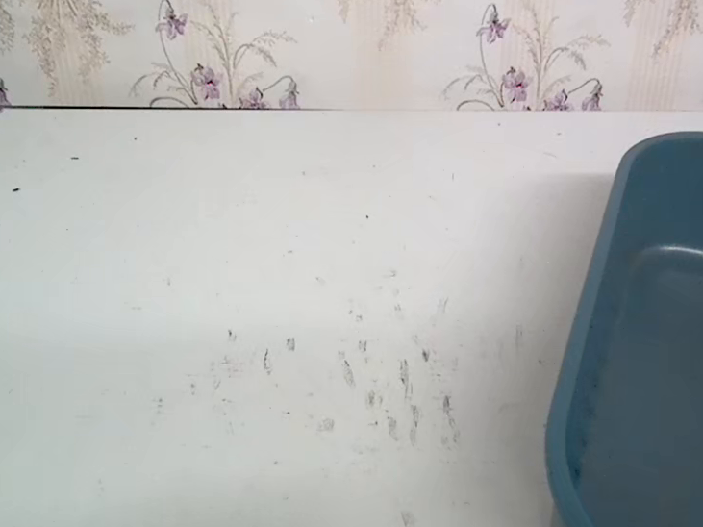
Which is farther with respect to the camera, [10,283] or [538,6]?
[538,6]

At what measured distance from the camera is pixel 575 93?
0.495 m

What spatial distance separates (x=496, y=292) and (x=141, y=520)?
18.8cm

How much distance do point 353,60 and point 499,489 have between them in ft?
1.097

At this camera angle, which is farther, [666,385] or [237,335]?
[237,335]

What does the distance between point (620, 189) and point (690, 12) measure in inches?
10.85

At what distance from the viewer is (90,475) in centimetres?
26.4

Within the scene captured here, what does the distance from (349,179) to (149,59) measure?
19.3 centimetres

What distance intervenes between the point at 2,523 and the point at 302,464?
0.363 ft

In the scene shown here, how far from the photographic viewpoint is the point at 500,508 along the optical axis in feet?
0.793

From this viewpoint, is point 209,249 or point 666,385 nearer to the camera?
point 666,385

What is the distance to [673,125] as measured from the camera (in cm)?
45.0

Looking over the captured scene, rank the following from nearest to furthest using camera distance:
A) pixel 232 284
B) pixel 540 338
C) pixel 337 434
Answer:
pixel 337 434
pixel 540 338
pixel 232 284

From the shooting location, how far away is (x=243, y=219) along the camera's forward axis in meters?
0.382

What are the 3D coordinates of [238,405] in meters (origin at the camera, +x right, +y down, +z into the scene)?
(-0.047, 0.057, 0.284)

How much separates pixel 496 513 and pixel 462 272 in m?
0.131

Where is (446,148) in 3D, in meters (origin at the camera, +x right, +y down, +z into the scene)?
(0.066, -0.072, 0.434)

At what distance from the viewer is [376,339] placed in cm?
30.9

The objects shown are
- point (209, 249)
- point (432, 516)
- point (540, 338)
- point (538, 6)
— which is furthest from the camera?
point (538, 6)

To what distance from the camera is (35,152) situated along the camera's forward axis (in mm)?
444

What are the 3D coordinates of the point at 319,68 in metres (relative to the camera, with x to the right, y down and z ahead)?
(-0.022, -0.137, 0.492)

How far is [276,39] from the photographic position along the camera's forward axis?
1.588ft

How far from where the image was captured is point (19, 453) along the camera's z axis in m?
0.273
